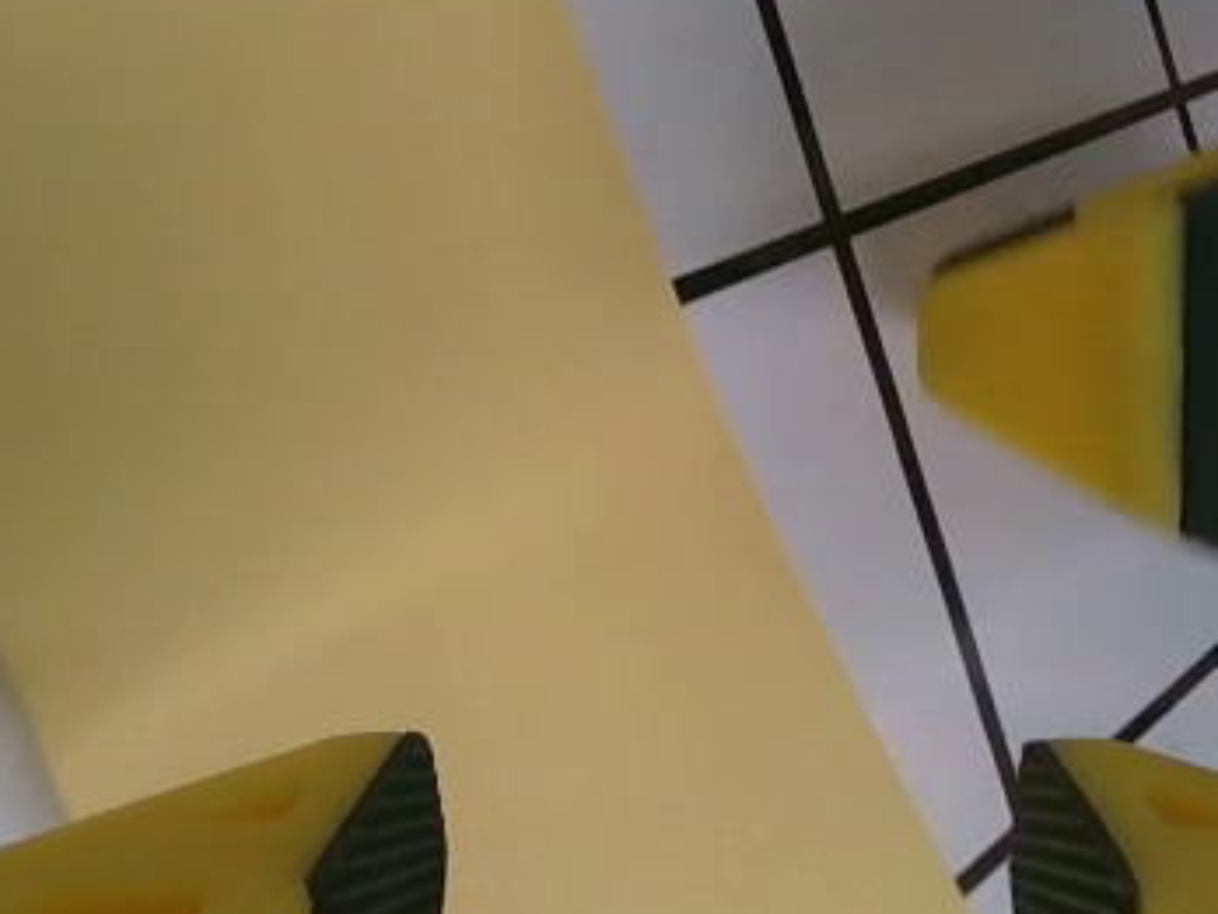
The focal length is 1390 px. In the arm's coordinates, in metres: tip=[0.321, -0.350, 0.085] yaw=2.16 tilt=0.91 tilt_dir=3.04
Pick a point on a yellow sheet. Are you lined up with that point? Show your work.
Yellow sheet: pixel (127, 12)
Where the gripper would land if it went straight down: (291, 714)
Error right in the image ≈ -0.023 m
Error up in the image ≈ 0.075 m
Image right, in the arm's axes = (cos(yaw), sin(yaw)) = (cos(2.16), sin(2.16)) = (-0.556, 0.831)
Image up, in the arm's axes = (-sin(yaw), cos(yaw)) = (-0.831, -0.556)
Move = error right × image right + error up × image up = -0.023 × (-0.556, 0.831) + 0.075 × (-0.831, -0.556) = (-0.050, -0.061) m
New position = tip + move = (0.321, -0.350) + (-0.050, -0.061) = (0.271, -0.411) m
Distance to move = √((-0.050)² + (-0.061)²) = 0.079 m
Lined up (within 0.02 m)? 0.079 ≥ 0.02, so no
